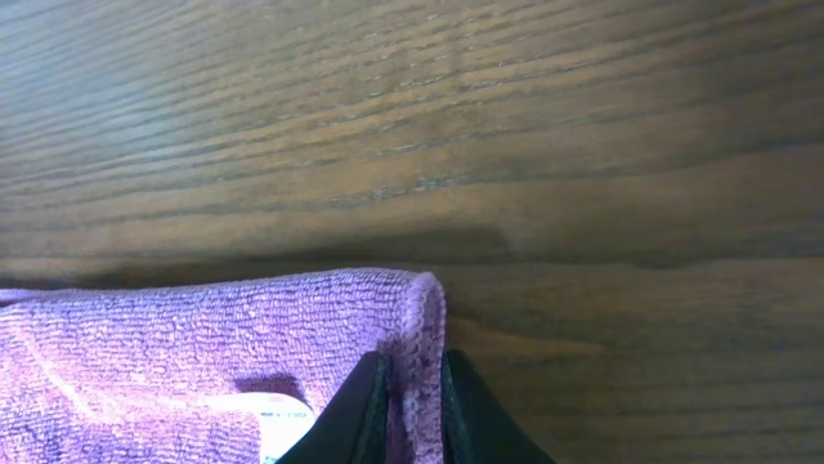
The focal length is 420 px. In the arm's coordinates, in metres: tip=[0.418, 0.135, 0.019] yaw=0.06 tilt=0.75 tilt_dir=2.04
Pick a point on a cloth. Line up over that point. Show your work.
Cloth: at (119, 356)
Where the gripper would land: (413, 381)
Gap right in the image ≈ -0.106 m
Gap up in the image ≈ 0.003 m
Image right, in the arm's axes = (cos(yaw), sin(yaw)) = (cos(0.06), sin(0.06)) = (0.998, 0.060)
Image up, in the arm's axes = (-sin(yaw), cos(yaw)) = (-0.060, 0.998)
Move = gap right * image right + gap up * image up = -0.106 * (0.998, 0.060) + 0.003 * (-0.060, 0.998) = (-0.106, -0.003) m
Goal = tip + move = (0.418, 0.135) + (-0.106, -0.003) = (0.312, 0.132) m
Distance to move = sqrt((-0.106)^2 + (-0.003)^2) = 0.106 m
Already lined up (within 0.02 m)? 0.106 >= 0.02, so no
